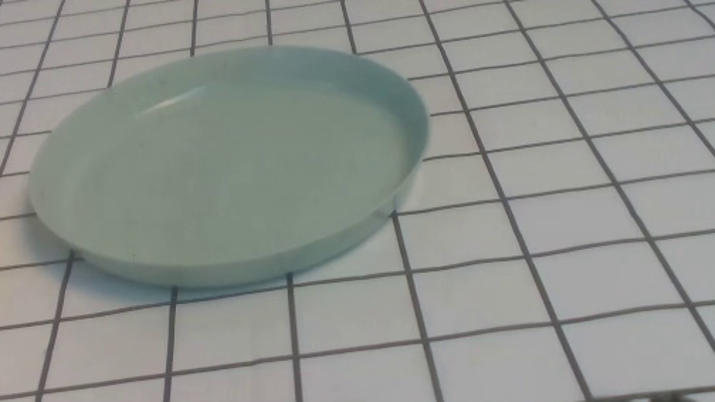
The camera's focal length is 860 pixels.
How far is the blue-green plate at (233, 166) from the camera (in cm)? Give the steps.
Physical span: about 18.3 cm
Edge pixels: (30, 196), (426, 140)
Span in pixels = sqrt((426 - 30)^2 + (196 - 140)^2) = 400 px
Distance from the camera = focal length * physical span / span in pixels = 860 * 18.3 / 400 = 39.3 cm
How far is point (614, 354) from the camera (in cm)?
30.8
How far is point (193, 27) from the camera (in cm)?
55.9
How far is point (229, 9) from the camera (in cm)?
57.4
